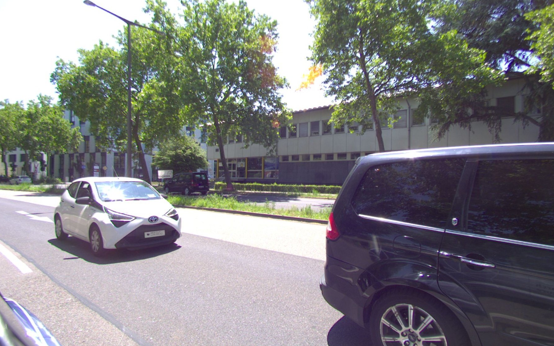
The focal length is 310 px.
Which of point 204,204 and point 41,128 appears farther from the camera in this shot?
point 41,128

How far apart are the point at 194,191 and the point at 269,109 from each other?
988 cm

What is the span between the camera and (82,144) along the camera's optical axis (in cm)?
5684

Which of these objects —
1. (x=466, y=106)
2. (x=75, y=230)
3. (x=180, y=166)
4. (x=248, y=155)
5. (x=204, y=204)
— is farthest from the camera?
(x=180, y=166)

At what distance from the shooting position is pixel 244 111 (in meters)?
24.7

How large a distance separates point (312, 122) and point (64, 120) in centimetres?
5629

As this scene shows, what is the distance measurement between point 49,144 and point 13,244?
56.7m

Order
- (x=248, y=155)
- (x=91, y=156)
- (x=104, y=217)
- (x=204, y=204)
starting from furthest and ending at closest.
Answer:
(x=91, y=156), (x=248, y=155), (x=204, y=204), (x=104, y=217)

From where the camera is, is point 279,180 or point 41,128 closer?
point 279,180

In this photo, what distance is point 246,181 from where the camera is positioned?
1583 inches

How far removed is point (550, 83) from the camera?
1551 cm

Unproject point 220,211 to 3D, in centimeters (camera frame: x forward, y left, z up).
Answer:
(1275, 232, -155)

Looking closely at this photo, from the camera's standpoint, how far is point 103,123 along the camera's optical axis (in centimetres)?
3428

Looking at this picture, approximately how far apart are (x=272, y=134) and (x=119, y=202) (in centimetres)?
1883

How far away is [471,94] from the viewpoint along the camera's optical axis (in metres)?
15.6

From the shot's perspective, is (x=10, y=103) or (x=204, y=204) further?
(x=10, y=103)

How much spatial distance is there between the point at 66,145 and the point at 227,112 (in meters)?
44.7

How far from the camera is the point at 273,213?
1169cm

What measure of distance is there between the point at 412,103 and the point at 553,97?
33.1 feet

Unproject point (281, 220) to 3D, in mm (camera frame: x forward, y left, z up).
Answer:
(10677, -168, -1599)

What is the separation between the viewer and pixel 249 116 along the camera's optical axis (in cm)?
2374

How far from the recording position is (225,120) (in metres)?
30.0

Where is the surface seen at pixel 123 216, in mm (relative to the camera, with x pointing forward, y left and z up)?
(6055, 3009, -820)
